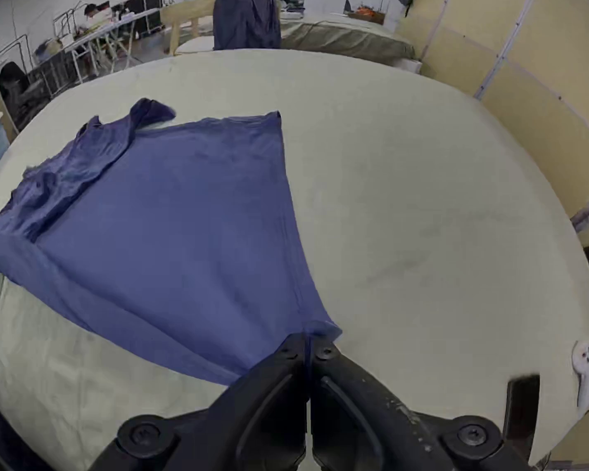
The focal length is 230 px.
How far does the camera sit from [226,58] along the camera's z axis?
612 millimetres

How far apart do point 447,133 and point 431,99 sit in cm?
22.2

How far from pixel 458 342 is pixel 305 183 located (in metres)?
0.273

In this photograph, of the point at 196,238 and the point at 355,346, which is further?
the point at 196,238

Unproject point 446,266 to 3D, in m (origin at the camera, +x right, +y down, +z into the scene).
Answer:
(0.187, 0.039, 0.248)

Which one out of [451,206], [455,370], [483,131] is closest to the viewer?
[455,370]

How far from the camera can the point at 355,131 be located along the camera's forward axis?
0.388m

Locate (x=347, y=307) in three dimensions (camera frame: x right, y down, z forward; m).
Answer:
(0.051, 0.071, 0.221)

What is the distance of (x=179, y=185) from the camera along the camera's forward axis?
27.8 centimetres

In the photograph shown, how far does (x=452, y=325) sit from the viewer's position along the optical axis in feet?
0.685

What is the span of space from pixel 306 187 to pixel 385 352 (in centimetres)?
21.7

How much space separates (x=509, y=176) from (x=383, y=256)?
0.448 meters

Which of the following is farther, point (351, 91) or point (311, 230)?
point (351, 91)

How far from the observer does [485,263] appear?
0.253m

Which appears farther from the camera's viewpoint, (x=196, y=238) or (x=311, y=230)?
(x=311, y=230)

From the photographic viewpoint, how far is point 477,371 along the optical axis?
177 millimetres

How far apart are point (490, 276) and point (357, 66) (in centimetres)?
74.1

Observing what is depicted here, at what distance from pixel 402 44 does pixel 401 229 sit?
1.868 metres

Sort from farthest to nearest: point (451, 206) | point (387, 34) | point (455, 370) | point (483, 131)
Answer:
point (387, 34)
point (483, 131)
point (451, 206)
point (455, 370)

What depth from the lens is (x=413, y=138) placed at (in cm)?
39.7

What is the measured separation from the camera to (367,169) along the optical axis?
1.082 ft

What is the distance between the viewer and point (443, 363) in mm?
187

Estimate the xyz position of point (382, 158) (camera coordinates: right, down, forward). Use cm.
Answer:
(14.1, -12.6, 34.9)
